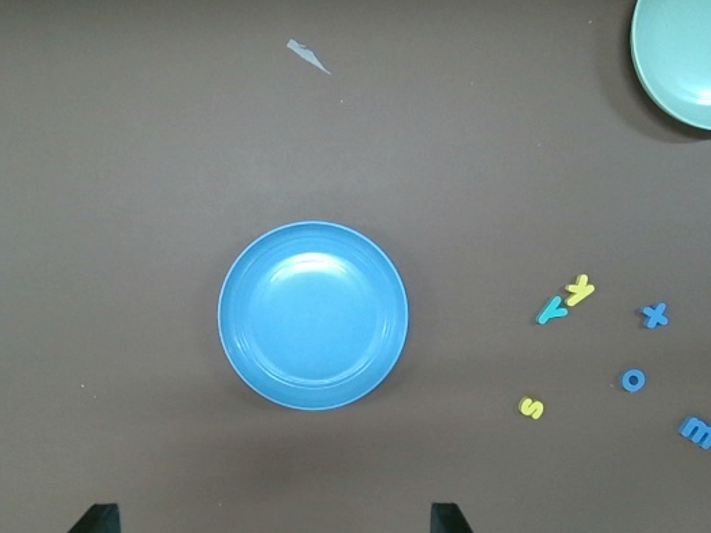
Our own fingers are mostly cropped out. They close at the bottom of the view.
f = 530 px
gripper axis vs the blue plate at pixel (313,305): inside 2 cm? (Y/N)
N
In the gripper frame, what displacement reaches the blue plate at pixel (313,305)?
1.3 cm to the right, 4.0 cm up, 40.4 cm forward
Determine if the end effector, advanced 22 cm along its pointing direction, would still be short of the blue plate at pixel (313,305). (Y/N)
Y
